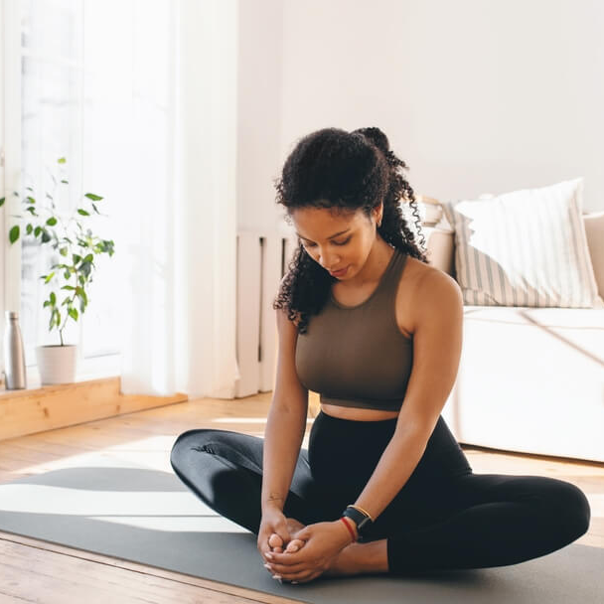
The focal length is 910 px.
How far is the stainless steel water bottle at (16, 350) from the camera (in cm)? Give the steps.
Edges: (14, 311), (13, 390)
Actual span: about 26.8 cm
Apparent span = sqrt((14 - 13)^2 + (390 - 311)^2) = 79 px
Depth = focal length * actual span / apparent span = 910 * 26.8 / 79 = 308.7 cm
